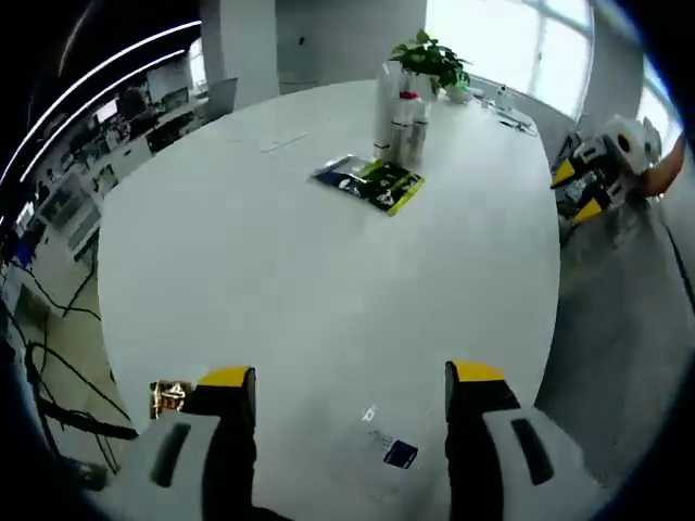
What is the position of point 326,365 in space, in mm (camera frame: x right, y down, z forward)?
(-21, 87, 176)

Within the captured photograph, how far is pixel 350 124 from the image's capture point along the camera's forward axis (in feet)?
1.684

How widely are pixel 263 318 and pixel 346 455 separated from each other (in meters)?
0.144

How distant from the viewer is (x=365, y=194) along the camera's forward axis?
0.305 meters

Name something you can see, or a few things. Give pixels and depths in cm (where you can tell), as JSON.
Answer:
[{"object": "small card", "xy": [399, 455], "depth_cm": 12.5}, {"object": "potted plant", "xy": [429, 61]}, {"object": "round white table", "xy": [305, 281], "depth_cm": 22.7}]

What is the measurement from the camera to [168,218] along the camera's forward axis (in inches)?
11.96

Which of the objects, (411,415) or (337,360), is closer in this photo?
(411,415)

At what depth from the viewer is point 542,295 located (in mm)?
207

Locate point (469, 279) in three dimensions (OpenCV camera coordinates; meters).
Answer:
(0.129, 0.020, 0.226)

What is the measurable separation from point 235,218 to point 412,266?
244 mm

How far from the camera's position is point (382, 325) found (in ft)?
0.651

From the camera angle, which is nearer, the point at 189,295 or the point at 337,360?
the point at 337,360

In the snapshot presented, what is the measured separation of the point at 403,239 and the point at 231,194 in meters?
0.278

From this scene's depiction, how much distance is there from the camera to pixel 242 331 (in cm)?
19.3

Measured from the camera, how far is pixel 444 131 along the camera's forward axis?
51.0 centimetres

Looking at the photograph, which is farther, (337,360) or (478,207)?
(478,207)

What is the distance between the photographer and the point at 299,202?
306 millimetres

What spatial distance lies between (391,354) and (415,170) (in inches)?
11.95
